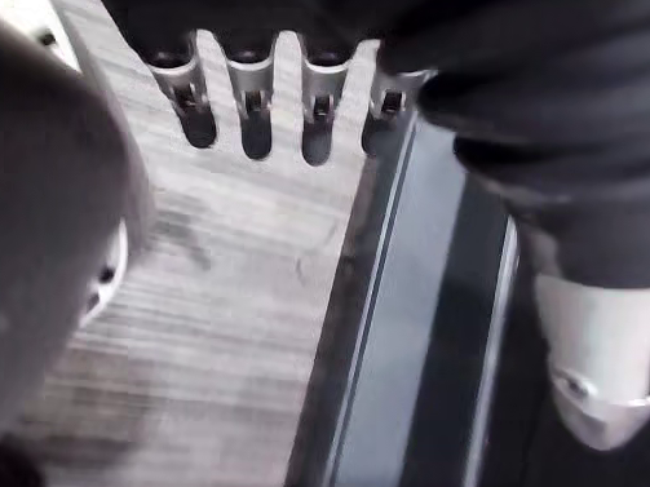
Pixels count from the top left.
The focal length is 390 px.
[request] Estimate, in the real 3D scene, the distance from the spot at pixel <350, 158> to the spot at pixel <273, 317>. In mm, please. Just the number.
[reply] 274
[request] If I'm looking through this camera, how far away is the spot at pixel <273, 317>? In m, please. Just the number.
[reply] 0.581
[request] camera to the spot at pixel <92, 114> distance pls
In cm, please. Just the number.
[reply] 15.2
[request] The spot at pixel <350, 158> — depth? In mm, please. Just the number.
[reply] 625
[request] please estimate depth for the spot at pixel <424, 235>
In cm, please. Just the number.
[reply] 53.1
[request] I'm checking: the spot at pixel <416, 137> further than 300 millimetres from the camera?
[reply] Yes.
